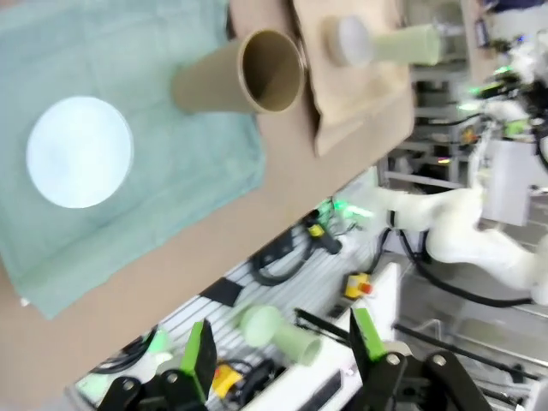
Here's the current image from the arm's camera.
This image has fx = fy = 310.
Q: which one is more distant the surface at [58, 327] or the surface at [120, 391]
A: The surface at [58, 327]
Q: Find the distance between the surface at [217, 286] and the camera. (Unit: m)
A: 0.716 m
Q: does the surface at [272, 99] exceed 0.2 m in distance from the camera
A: Yes
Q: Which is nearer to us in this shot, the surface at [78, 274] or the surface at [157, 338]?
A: The surface at [78, 274]
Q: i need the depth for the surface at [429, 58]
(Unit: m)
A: 0.529 m
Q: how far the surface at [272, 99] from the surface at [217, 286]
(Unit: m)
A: 0.502 m
